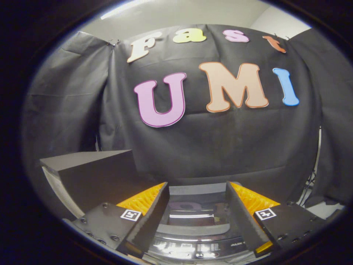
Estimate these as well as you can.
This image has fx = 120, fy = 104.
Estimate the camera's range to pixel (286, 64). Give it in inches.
It's 16.7 in away.
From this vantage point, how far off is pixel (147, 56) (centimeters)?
Looks like 61.8 cm.
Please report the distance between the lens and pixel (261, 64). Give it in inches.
18.5 in or so.
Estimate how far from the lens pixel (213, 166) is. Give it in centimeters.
55.7 cm.
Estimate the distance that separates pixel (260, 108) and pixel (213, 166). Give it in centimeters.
They're about 41.9 cm apart.
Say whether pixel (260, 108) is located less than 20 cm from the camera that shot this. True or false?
false
